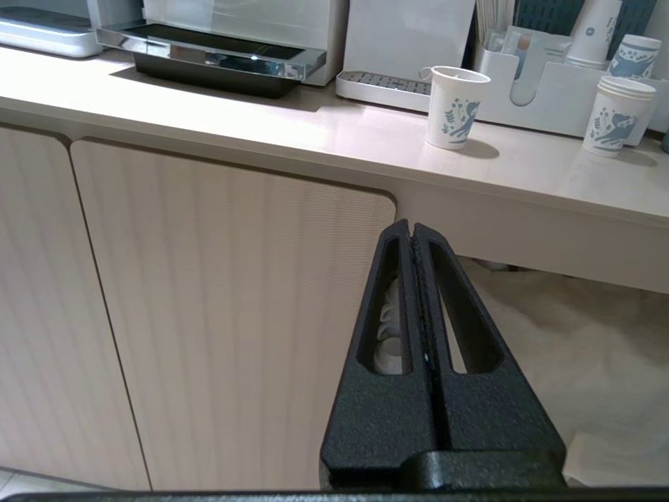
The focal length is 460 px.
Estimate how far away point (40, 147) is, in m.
0.56
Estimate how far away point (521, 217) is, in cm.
54.1
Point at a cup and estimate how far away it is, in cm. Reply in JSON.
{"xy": [624, 98], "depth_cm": 62.1}
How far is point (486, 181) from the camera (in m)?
0.52
